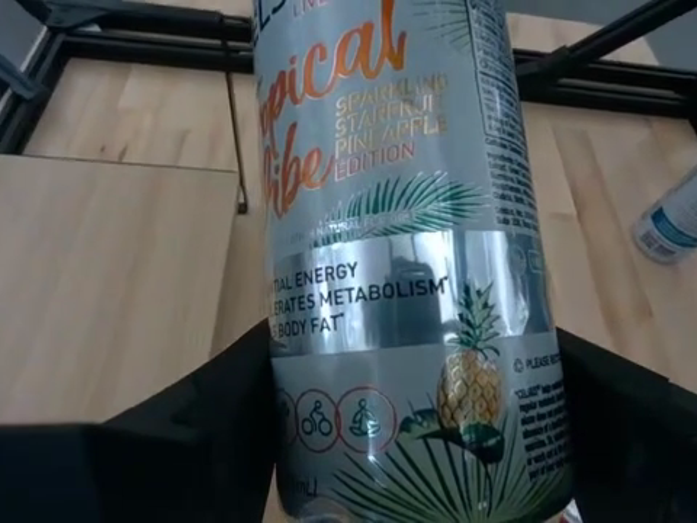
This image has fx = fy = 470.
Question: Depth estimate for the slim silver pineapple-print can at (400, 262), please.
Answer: about 2.9 inches

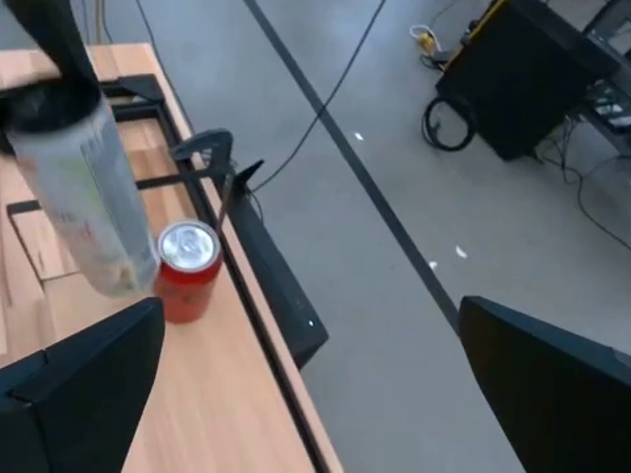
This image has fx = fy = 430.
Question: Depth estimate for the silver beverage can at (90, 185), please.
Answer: about 8.8 inches

